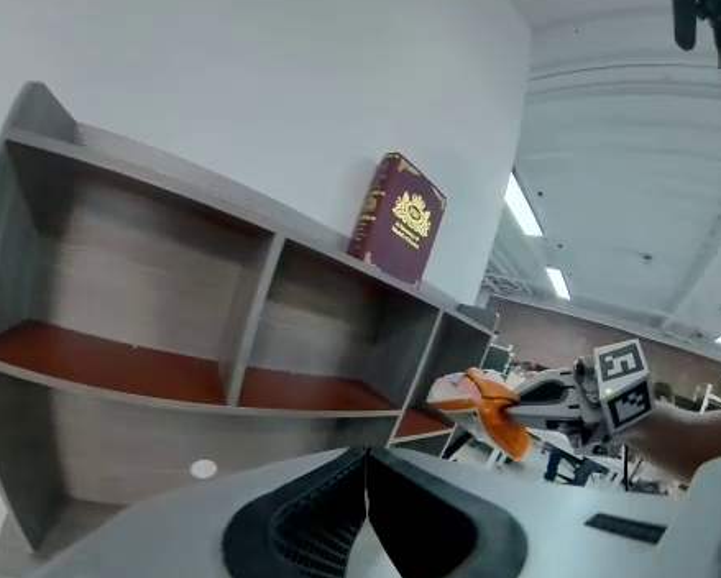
Q1. 0.6 meters — is the spot at pixel [334, 399] closer than that to the camera? Answer yes or no.
A1. yes

Q2. Where along the depth axis is the spot at pixel [211, 211], counting from the camera (m)?
A2. 0.240 meters

Q3. What depth would a depth sensor at the camera report for the spot at pixel [524, 215] (m)?
A3. 1.915 meters

Q4. Please tell me the depth of the spot at pixel [243, 503] as seen from the camera. I need it in m.
A4. 0.054 meters

Q5. How far from the camera would you say the spot at pixel [408, 371] is (m)?
A5. 0.447 meters

Q6. What depth would a depth sensor at the camera report for the spot at pixel [344, 270] (m)?
A6. 0.389 meters

Q7. i need the depth for the spot at pixel [482, 215]
I need it in m.
A7. 0.700 meters

